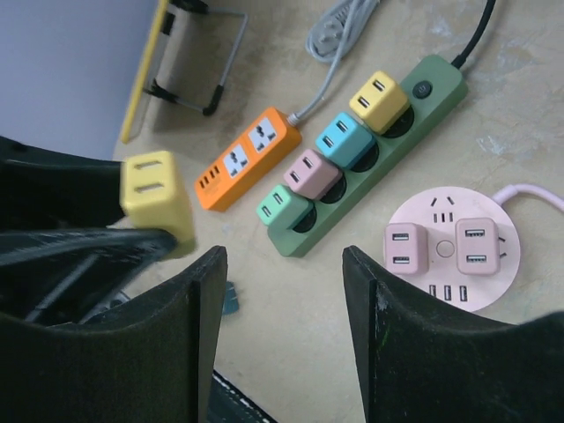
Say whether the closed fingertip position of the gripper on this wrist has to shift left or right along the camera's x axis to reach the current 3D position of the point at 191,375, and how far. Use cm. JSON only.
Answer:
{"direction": "left", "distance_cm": 2.5}

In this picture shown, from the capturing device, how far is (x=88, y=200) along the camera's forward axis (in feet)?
0.648

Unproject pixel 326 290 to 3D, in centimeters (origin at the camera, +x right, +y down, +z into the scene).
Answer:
(4.3, 8.2, 38.1)

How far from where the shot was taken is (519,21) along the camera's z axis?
0.997ft

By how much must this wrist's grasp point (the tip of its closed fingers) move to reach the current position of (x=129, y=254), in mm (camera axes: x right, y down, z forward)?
(-74, 2, 15)

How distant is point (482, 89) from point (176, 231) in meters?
0.301

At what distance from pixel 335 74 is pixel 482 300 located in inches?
11.22

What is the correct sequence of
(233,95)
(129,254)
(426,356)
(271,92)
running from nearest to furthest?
(426,356), (129,254), (271,92), (233,95)

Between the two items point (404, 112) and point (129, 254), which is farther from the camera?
point (404, 112)

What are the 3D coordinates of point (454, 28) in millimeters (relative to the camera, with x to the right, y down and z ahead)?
(163, -183, 334)

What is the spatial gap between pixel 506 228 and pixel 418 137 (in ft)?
0.380

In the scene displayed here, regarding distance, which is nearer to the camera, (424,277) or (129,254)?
(129,254)

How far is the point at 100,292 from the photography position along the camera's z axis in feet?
0.577

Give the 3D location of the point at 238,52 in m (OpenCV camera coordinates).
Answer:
(-0.072, -0.237, 0.498)

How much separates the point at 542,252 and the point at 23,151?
0.365 meters

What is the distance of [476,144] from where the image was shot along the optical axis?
0.313 meters

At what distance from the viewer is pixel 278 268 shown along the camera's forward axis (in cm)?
42.1

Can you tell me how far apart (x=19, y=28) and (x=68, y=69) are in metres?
0.079

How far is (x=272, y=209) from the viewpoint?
1.107 ft

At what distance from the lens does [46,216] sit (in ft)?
0.655

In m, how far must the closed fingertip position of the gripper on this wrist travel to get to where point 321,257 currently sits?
0.245

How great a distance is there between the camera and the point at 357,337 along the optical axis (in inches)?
4.73

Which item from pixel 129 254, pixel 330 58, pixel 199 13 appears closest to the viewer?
pixel 129 254

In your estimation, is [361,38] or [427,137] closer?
[427,137]

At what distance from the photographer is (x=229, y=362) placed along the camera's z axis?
44.9cm

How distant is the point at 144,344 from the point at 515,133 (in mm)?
337

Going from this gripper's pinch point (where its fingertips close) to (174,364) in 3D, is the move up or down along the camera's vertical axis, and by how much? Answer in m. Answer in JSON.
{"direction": "down", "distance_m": 0.019}
